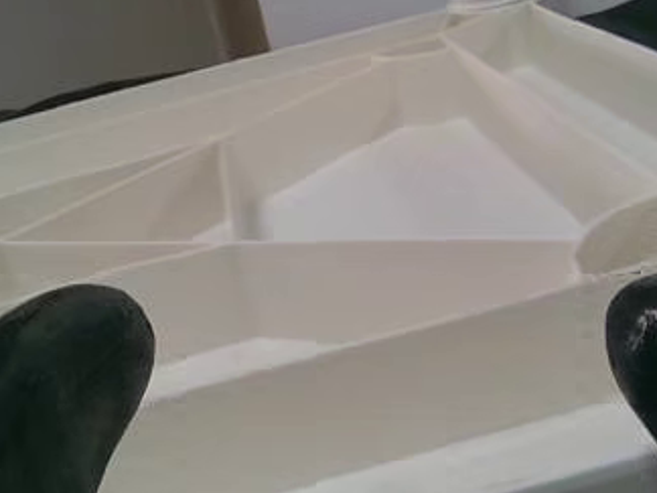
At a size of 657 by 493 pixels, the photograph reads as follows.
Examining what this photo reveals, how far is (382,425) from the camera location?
132mm

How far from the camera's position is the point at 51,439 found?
7.6 cm

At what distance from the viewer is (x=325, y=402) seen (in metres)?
0.130

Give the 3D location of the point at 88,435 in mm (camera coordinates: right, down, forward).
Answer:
(-25, 20, 85)

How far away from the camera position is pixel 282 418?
12.9 centimetres

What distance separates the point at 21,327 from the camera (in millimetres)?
81

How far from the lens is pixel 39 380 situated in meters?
0.075

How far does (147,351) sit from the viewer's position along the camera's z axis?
0.102m

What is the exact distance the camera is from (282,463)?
0.430 ft

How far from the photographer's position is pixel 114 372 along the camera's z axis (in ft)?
0.301
